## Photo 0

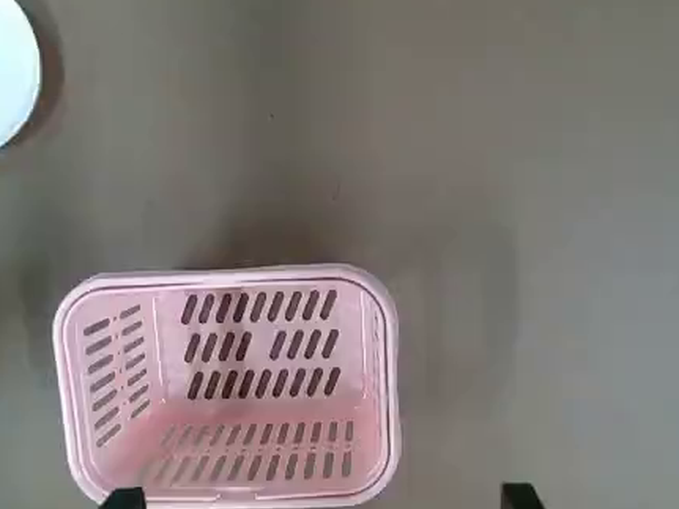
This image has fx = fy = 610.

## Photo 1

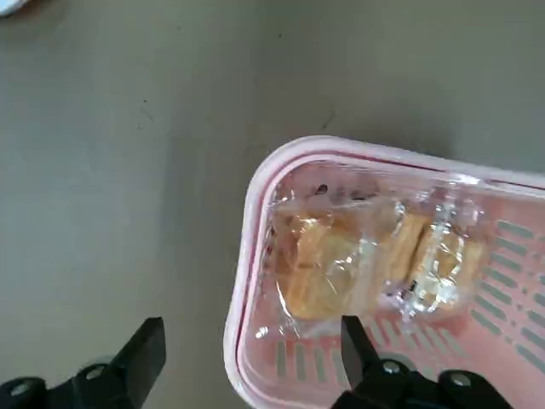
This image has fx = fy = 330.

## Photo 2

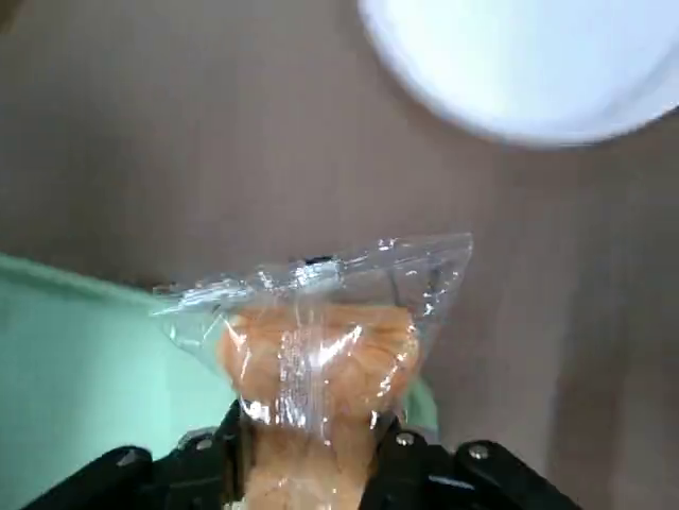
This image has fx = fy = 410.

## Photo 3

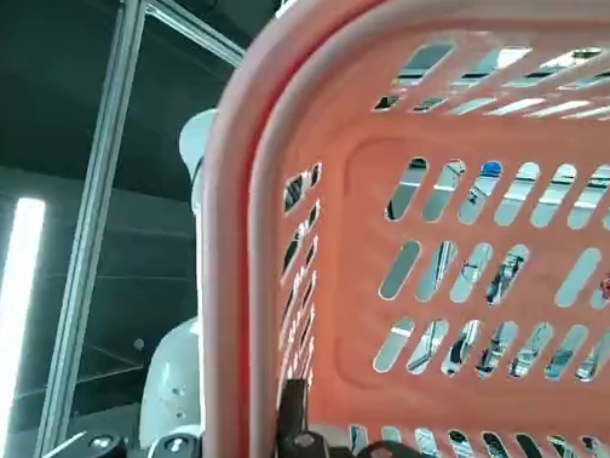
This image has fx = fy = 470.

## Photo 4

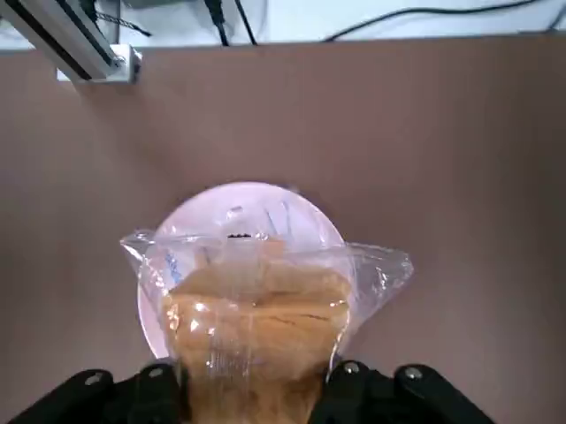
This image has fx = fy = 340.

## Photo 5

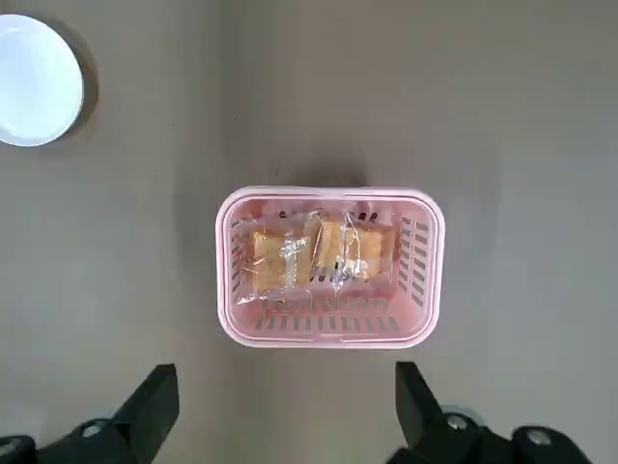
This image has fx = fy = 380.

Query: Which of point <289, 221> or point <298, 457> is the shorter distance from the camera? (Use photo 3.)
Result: The nearer one is point <298, 457>.
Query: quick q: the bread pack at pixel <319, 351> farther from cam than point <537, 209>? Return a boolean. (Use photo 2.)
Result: False
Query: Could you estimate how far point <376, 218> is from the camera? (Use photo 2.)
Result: It's 8.3 inches away.
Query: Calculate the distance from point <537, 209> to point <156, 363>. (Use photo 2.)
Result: About 8.4 inches, straight-line.
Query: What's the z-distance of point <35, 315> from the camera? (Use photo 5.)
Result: 24.6 inches, roughly.
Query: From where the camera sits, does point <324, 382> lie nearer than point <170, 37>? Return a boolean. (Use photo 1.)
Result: True
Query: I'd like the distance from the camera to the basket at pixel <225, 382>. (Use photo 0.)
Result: Roughly 25.4 inches from the viewpoint.
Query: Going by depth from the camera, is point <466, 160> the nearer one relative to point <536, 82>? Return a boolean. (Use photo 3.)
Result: False
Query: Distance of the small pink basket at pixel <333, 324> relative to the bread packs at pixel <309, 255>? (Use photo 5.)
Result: Close to 4.2 inches.
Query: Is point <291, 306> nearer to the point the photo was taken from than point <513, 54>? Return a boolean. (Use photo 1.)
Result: True
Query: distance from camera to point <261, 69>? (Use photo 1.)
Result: Estimated at 13.2 inches.
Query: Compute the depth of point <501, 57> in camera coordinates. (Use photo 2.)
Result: Around 7.9 inches.
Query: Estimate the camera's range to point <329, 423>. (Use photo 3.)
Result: Around 9.2 inches.
